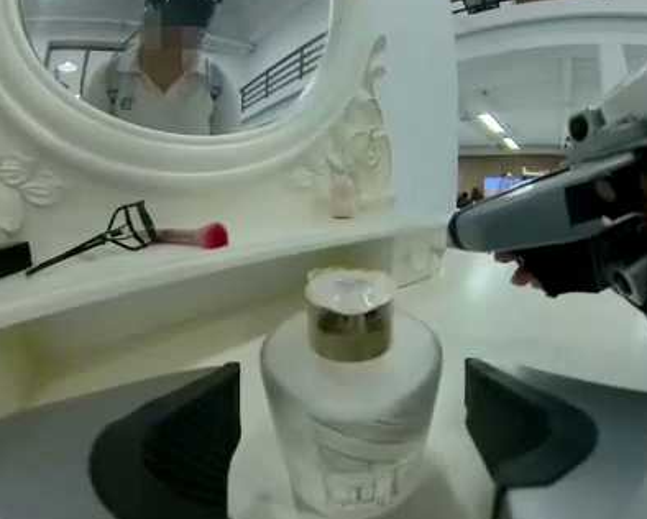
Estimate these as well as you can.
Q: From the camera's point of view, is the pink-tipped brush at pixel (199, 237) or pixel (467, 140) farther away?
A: pixel (467, 140)
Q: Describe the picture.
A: A gripper's two black-tipped jaws are on either side of a clear bottle on a white vanity with a mirror, while another gripper-like device is visible at the right.
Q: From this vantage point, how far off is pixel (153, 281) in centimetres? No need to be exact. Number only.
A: 13
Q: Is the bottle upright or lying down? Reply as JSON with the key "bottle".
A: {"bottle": "upright"}
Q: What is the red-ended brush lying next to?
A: It is lying next to a black eyelash curler.
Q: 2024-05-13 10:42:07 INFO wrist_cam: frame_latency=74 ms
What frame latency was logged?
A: The logged frame latency was 74 ms.
